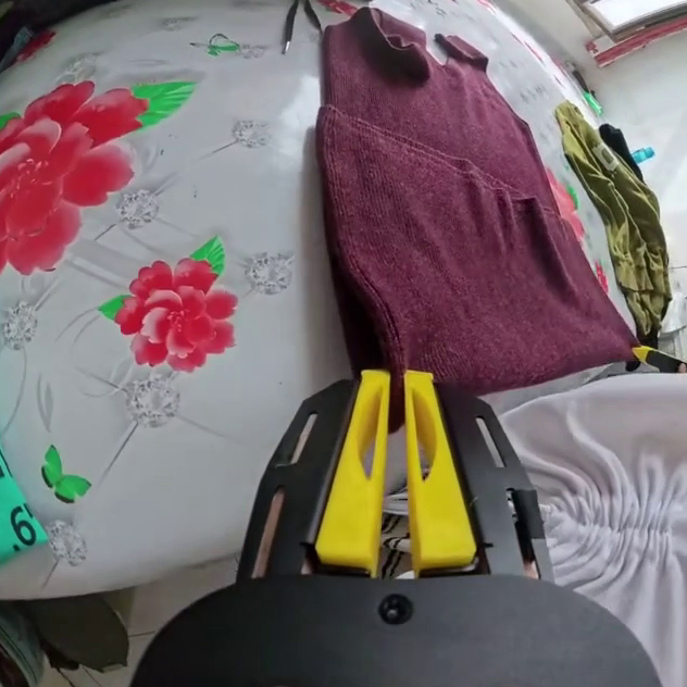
what is distance of the surface at (283, 412) to the camera
a) 106 mm
b) 204 mm
c) 392 mm
b)

depth from camera for the surface at (625, 202)
a) 924 mm
b) 2309 mm
c) 585 mm
d) 1461 mm
c)

Which has the larger depth value, the surface at (141, 335) or the surface at (307, 208)?
a) the surface at (141, 335)
b) the surface at (307, 208)
b)

Tell me which of the surface at (558, 187) and the surface at (476, 127) sits nearer to the lens.
a) the surface at (558, 187)
b) the surface at (476, 127)
b)

how far between the surface at (625, 202) and the surface at (476, 127)
a) 1450 mm
b) 307 mm
c) 667 mm
d) 3151 mm
c)

Depth of the surface at (155, 382) from the viewer?
a) 354 mm
b) 42 mm
c) 86 mm
d) 174 mm
d)

